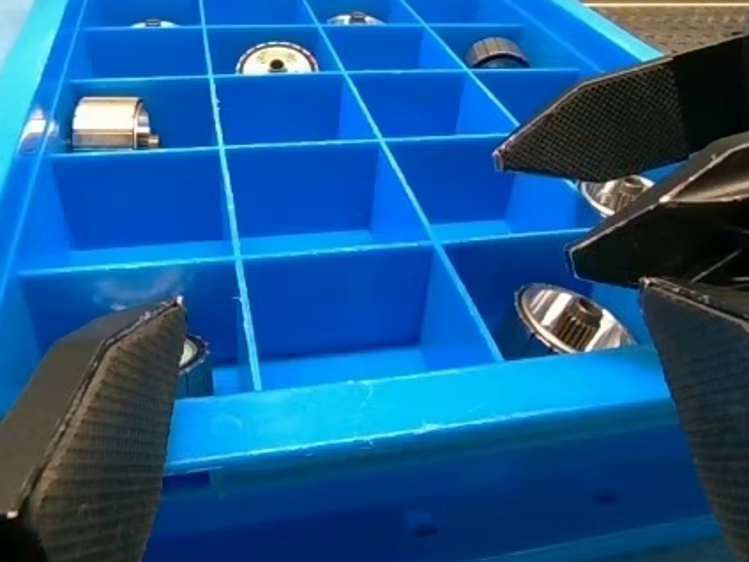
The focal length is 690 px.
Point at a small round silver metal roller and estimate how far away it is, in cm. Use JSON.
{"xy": [278, 57], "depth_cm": 28.0}
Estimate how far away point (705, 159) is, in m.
0.109
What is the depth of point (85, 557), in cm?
6.7
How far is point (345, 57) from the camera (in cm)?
30.6
